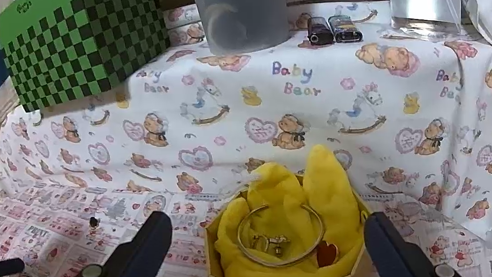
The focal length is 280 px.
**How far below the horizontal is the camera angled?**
29 degrees.

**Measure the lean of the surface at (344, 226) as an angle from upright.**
58 degrees.

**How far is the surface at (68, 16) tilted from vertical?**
5 degrees.

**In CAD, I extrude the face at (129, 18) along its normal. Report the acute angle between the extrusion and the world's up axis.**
90 degrees.

